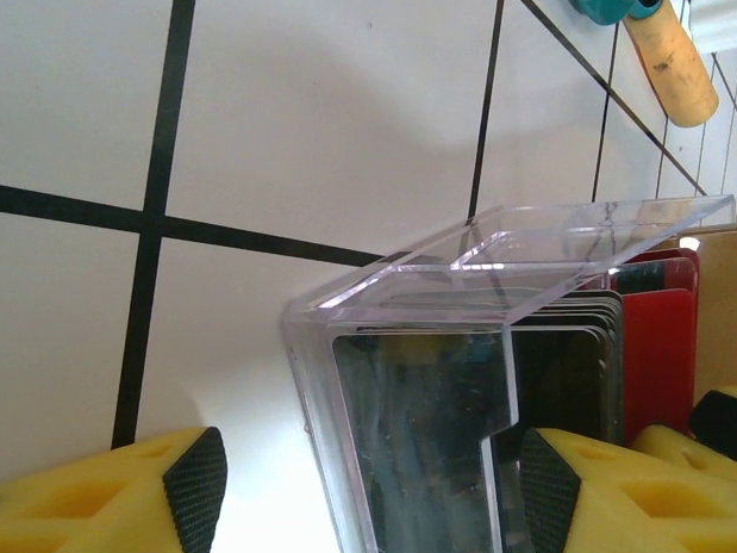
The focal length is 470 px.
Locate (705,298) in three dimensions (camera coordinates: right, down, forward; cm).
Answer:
(9.5, 0.6, 13.2)

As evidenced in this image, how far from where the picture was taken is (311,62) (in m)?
0.104

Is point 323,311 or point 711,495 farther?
point 323,311

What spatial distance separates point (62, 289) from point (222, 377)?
0.034 metres

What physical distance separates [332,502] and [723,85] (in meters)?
0.465

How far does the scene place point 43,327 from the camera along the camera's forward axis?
0.242ft

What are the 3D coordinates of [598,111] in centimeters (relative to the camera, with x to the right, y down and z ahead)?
(10.6, -7.6, 21.6)

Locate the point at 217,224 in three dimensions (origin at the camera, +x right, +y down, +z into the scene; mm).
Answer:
(-30, -10, 93)

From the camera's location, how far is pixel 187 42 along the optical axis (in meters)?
0.085

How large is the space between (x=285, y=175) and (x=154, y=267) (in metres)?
0.034

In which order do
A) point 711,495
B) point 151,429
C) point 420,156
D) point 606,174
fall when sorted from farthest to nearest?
1. point 606,174
2. point 420,156
3. point 151,429
4. point 711,495

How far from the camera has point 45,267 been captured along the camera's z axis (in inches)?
2.89

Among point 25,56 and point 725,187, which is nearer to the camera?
point 25,56

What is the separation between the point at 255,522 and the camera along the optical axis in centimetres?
10.6

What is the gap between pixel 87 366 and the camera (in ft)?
0.259

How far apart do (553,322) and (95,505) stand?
0.287 feet

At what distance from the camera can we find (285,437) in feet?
0.360

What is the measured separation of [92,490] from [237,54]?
0.081m

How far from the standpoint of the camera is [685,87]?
0.252m

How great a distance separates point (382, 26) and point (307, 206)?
5.1 cm

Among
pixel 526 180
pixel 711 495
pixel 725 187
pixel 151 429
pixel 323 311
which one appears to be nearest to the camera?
pixel 711 495

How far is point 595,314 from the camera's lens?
97 millimetres

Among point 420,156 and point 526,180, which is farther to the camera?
point 526,180
